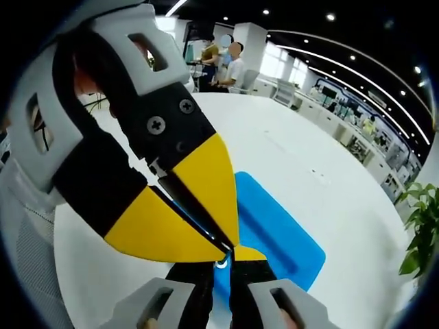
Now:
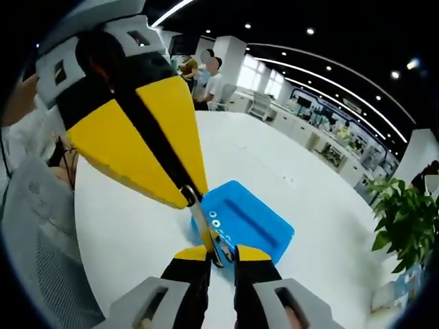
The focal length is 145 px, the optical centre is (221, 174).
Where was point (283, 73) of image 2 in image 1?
[307, 62]
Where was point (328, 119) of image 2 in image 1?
[353, 112]
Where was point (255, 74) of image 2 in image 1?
[278, 62]
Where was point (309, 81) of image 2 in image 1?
[333, 71]
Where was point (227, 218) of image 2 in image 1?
hidden
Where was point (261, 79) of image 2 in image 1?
[285, 67]
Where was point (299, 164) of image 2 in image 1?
[329, 156]
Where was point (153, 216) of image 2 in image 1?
hidden
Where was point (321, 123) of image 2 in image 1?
[346, 115]
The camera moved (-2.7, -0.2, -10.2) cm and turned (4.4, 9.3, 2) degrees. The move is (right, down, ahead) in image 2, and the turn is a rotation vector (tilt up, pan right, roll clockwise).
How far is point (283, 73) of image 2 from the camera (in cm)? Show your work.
Match in image 1: (307, 62)
Lens distortion: too large to triangulate
Estimated depth ≈ 434.6 cm
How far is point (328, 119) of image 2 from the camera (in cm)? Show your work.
Match in image 1: (353, 112)
Lens distortion: too large to triangulate
Estimated depth ≈ 346.5 cm
